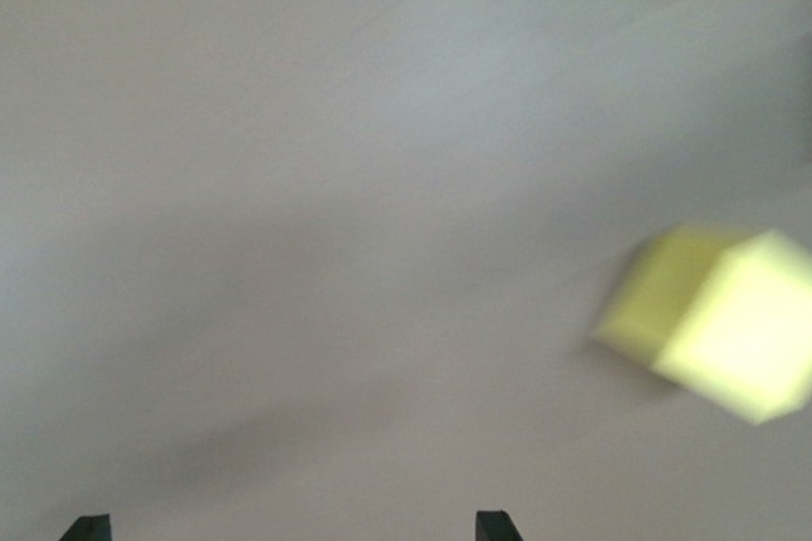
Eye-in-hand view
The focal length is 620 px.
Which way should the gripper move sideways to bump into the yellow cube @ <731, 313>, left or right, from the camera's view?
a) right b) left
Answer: a) right
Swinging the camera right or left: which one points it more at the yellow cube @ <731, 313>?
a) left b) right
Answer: b) right
